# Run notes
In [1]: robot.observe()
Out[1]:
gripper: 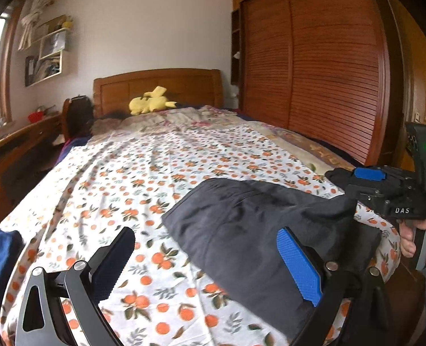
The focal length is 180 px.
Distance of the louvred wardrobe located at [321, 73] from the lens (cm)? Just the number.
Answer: 78.0
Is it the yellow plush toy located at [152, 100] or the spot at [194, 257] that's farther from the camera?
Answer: yellow plush toy located at [152, 100]
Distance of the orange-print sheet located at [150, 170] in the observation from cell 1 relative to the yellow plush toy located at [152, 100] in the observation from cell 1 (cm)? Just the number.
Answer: 125.0
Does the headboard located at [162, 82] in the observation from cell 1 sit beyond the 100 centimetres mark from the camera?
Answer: yes
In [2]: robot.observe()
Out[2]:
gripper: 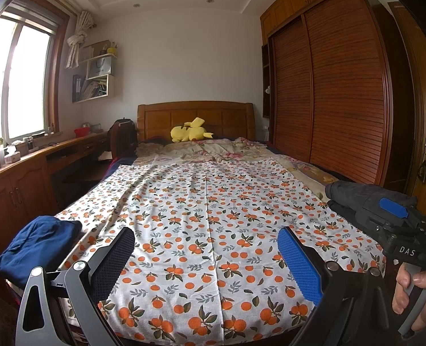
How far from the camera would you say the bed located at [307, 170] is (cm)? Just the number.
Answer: 98.0
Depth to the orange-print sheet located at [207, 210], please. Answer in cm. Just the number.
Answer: 67.5
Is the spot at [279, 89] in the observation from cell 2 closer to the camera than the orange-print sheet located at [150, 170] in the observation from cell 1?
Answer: no
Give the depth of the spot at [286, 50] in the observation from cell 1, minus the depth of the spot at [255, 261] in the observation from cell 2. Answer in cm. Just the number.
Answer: 58.0
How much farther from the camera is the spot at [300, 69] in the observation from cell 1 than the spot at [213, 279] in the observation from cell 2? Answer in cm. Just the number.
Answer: 57.0
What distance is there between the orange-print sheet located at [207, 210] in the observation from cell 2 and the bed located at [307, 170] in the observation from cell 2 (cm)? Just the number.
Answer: 69.7
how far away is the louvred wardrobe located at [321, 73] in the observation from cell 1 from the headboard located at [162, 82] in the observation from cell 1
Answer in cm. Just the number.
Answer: 155.8
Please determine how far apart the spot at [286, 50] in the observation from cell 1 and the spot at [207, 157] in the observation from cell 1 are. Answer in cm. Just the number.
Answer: 104.7
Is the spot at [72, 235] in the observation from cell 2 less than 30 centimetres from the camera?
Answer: no
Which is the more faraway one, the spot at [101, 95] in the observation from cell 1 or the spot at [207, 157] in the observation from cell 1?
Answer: spot at [101, 95] in the observation from cell 1
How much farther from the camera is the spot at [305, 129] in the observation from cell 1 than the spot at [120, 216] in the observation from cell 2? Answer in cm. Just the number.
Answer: 43.1
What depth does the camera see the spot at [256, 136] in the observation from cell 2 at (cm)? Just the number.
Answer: 233.7
